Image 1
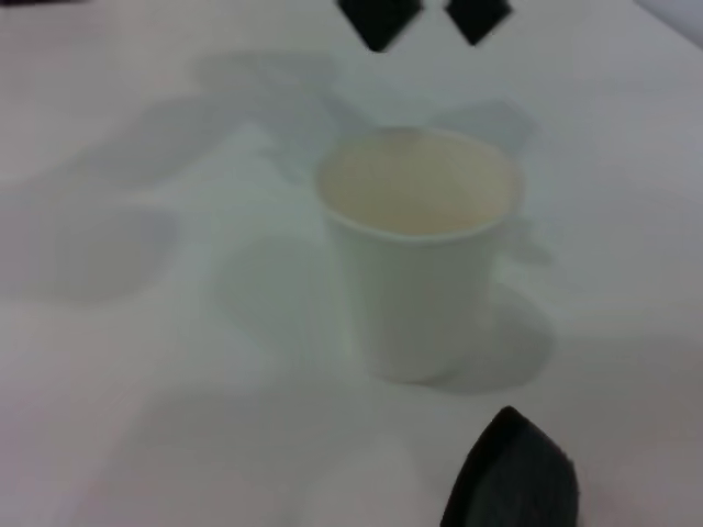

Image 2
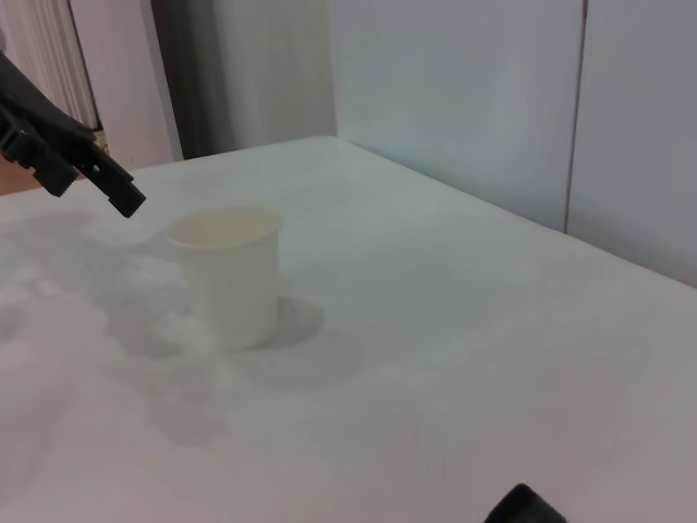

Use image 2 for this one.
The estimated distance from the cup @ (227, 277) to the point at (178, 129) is 68.0 inches.
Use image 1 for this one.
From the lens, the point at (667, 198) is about 14.4 inches away.
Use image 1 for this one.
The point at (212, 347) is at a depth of 11.3 inches.
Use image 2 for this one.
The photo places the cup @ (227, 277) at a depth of 16.2 inches.
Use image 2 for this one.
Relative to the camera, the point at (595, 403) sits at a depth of 14.7 inches.
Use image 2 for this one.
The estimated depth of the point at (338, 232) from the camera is 24.1 inches.
